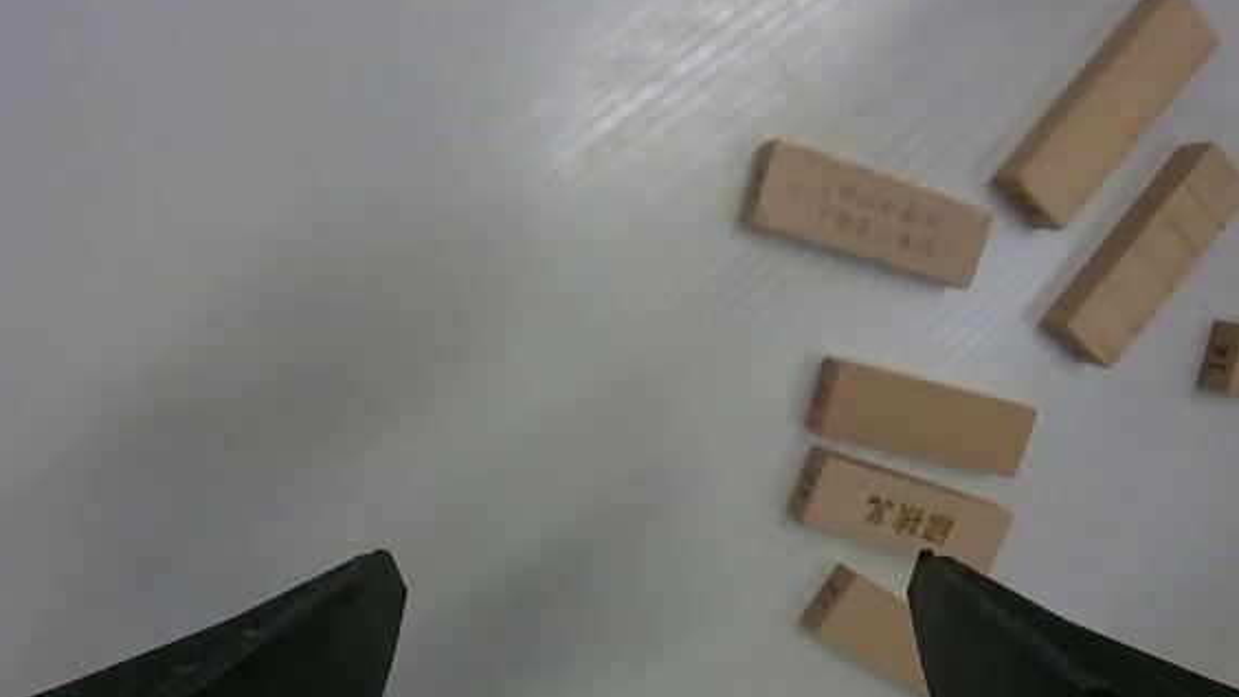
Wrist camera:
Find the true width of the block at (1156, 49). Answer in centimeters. It's about 2.8 cm across.
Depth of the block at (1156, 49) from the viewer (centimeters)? 26.3 cm from the camera.
